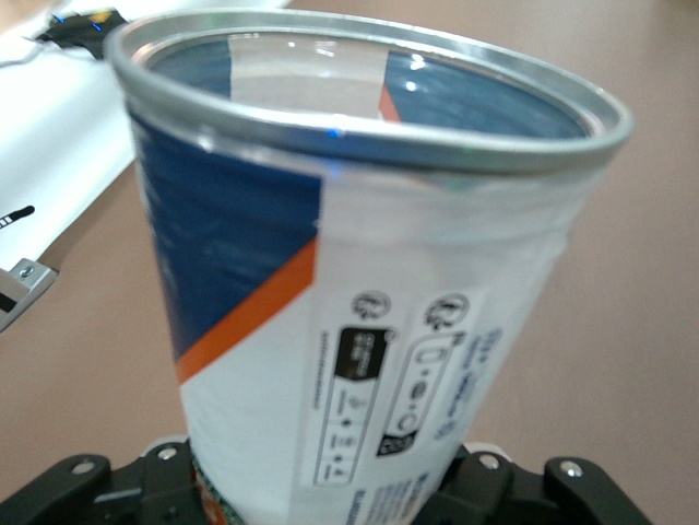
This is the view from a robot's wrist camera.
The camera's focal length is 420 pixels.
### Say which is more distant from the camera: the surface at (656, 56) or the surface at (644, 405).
The surface at (656, 56).

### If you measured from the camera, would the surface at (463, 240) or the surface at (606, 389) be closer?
The surface at (463, 240).

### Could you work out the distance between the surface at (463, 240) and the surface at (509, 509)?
About 8 centimeters.

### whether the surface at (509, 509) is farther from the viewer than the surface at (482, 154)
Yes.

